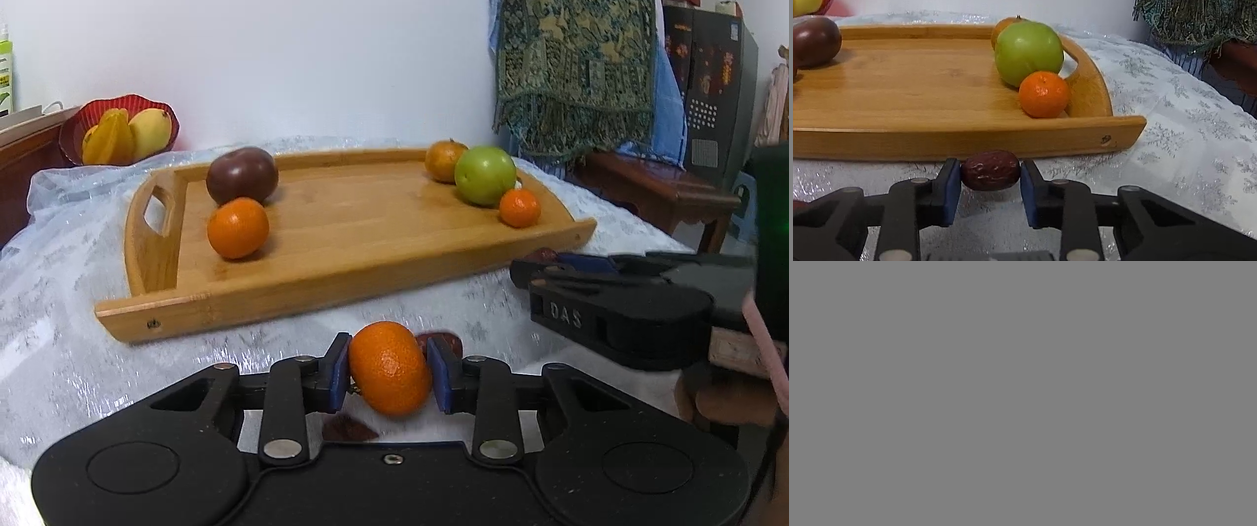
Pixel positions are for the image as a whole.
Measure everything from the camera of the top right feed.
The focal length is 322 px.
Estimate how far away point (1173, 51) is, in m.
0.613
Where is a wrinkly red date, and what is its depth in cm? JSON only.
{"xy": [990, 170], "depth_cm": 13.5}
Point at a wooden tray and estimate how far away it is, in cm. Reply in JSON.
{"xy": [891, 134], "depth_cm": 18.0}
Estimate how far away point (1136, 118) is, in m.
0.206
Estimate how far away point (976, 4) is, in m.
0.727
